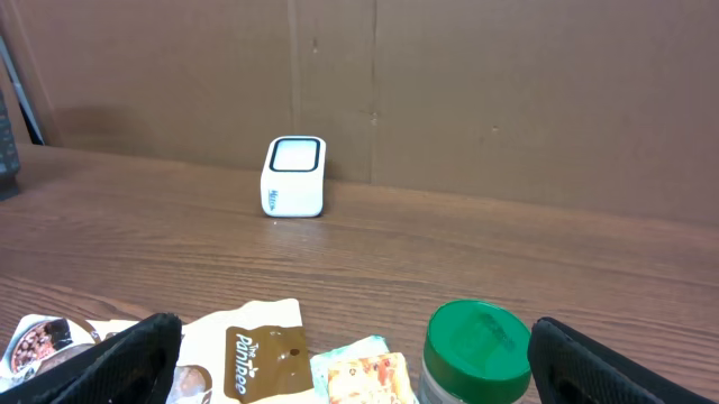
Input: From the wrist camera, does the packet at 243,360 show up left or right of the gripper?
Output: left
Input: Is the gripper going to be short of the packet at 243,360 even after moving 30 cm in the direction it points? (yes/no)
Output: no
